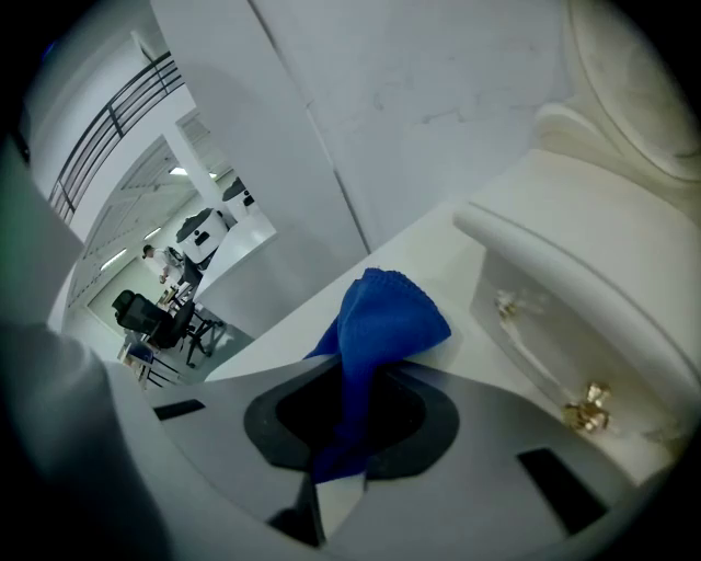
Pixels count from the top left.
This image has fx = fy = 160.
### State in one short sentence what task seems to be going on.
The gripper seems to be handling a blue cloth, perhaps to wipe the cream-coloured furniture.

### Of the tabletop at pixel (287, 338) and the spot at (329, 158), which one is farther from the camera?
The spot at (329, 158)

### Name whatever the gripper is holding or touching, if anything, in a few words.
A blue cloth

### Please tell me the depth of the cloth at pixel (387, 320) as seen from the camera.
4.0 inches

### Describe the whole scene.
A grey gripper is at a blue cloth over a cream-coloured surface, next to a cream piece of furniture with ornate gold hardware and a pale wall. In the background is a bright indoor space with a black office chair, a person by some desks, black-and-white equipment and a railing along an upper level.

